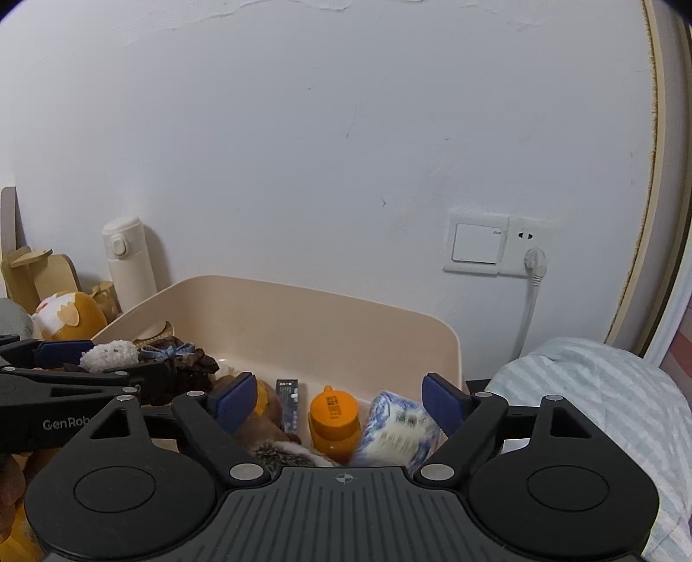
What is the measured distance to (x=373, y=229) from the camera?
1.378ft

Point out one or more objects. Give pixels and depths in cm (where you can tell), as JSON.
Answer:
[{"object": "orange bottle", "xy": [333, 419], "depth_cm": 22.6}, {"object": "dark stick pack", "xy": [288, 406], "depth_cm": 32.2}, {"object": "blue-and-white packet", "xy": [397, 428]}]

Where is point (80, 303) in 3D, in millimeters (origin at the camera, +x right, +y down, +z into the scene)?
(-351, 0, 324)

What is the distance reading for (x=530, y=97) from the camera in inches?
12.43

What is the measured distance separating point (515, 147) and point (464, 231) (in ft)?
0.471

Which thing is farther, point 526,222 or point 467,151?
point 526,222

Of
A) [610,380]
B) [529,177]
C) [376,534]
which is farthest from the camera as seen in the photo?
[529,177]

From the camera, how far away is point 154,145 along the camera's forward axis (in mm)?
355

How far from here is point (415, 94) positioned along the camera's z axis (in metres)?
0.330

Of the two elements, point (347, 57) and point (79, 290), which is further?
point (79, 290)

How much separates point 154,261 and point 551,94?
63.9 centimetres

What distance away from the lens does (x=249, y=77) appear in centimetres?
31.9

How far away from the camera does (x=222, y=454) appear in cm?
6.3

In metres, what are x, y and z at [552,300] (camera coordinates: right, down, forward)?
(0.352, -0.005, 0.466)

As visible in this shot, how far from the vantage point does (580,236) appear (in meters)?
0.409

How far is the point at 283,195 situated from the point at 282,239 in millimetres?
61

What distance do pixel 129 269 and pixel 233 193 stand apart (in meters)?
0.182

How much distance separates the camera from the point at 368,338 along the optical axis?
310 millimetres
